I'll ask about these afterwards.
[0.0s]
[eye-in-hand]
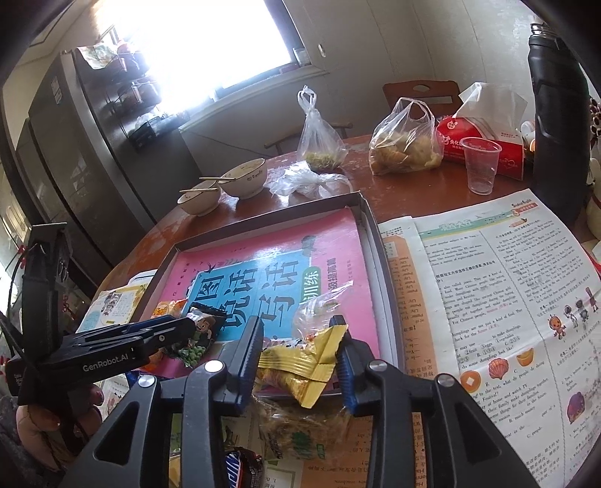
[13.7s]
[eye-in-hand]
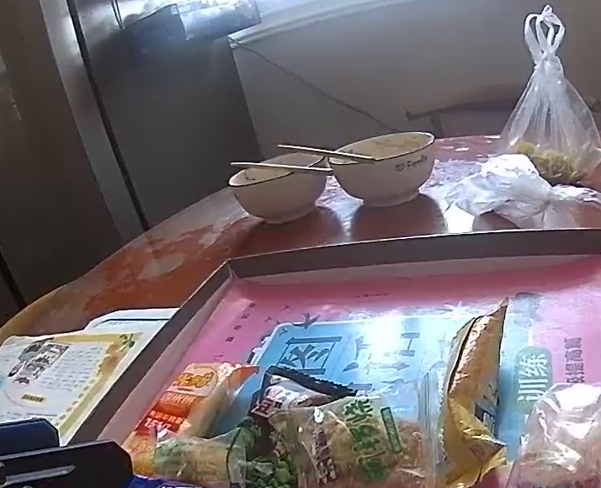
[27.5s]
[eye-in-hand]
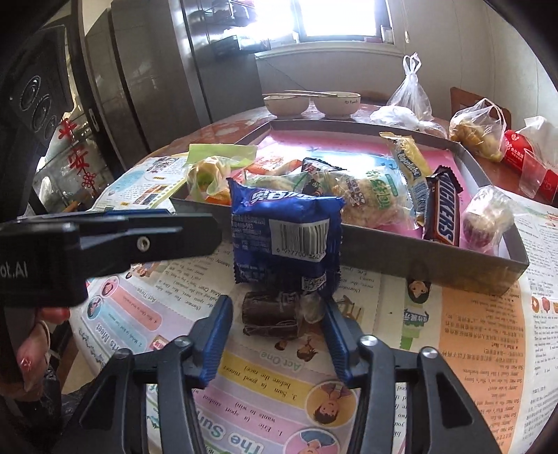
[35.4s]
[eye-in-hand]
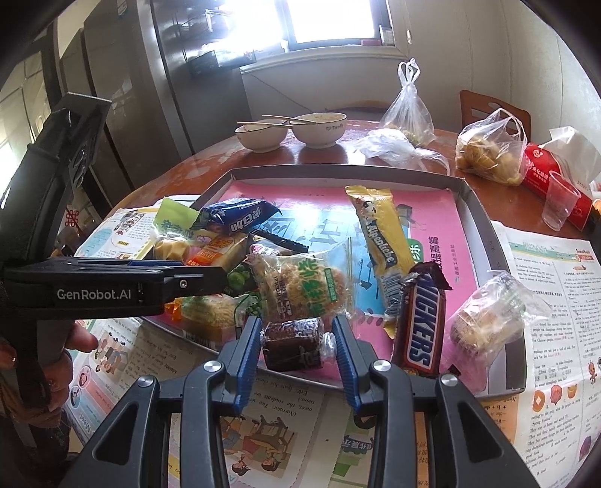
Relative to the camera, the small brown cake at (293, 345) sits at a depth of 4 inches.
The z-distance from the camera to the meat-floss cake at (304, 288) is 5 inches.
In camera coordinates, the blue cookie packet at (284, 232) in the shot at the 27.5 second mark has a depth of 4 inches.
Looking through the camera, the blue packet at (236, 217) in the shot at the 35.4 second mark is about 8 inches away.
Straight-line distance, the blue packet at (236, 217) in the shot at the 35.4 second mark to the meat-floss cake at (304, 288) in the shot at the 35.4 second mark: 4 inches.
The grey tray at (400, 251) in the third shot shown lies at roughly 4 inches from the camera.
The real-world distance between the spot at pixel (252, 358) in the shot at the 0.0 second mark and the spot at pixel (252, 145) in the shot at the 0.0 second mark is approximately 53 inches.
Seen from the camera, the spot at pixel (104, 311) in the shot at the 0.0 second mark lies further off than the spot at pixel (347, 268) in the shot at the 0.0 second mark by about 5 inches.
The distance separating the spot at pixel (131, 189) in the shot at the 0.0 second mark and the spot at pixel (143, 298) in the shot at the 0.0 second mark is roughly 31 inches.
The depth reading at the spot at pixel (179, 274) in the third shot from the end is 22 inches.
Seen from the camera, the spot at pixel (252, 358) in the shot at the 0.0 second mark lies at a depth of 4 inches.
